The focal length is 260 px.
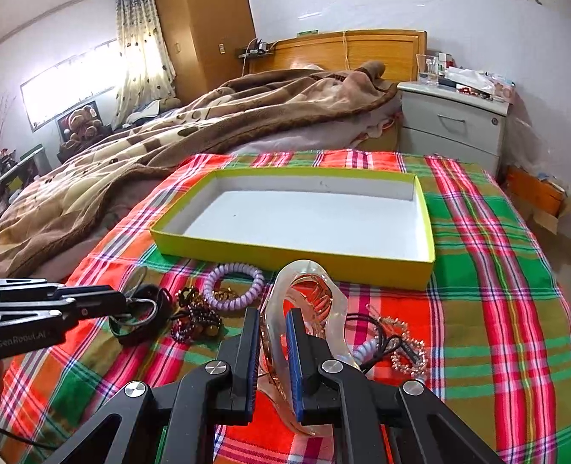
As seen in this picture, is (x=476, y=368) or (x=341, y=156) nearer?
(x=476, y=368)

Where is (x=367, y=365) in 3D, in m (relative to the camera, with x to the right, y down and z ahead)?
(0.049, 0.077, 0.135)

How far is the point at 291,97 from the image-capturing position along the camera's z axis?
1069mm

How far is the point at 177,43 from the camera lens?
1.727 metres

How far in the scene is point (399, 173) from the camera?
28.6 cm

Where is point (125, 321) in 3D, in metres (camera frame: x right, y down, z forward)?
(-0.141, 0.077, 0.192)

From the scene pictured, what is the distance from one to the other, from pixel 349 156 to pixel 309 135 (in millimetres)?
303

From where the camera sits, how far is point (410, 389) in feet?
0.196

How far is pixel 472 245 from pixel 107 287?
0.342 meters

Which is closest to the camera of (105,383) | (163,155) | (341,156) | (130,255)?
(105,383)

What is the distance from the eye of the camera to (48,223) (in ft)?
1.786

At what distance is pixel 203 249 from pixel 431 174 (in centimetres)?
32.8

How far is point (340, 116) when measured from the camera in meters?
0.685

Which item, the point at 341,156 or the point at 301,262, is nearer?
the point at 301,262

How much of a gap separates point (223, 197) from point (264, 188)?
0.059 m

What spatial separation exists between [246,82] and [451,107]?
1.086m

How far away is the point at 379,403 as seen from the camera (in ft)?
0.195

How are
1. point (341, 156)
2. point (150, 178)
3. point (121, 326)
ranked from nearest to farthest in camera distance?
point (121, 326)
point (341, 156)
point (150, 178)

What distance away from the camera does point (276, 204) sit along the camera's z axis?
0.321 m

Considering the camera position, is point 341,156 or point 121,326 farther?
point 341,156

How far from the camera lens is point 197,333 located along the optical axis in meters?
0.182

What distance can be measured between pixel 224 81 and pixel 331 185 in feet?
6.366

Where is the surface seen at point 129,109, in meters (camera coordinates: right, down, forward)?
(-1.445, -1.191, 1.972)
